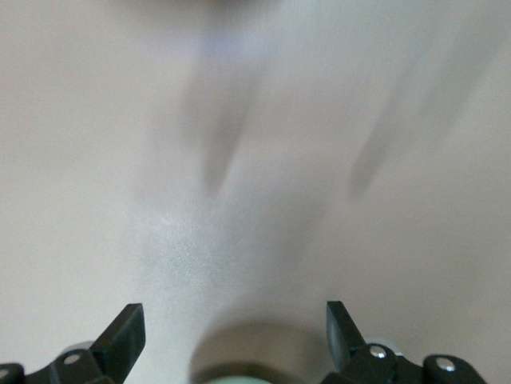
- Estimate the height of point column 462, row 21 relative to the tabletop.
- It's 0.0 cm up.
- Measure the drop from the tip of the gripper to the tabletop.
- The tips are 6.5 cm up.
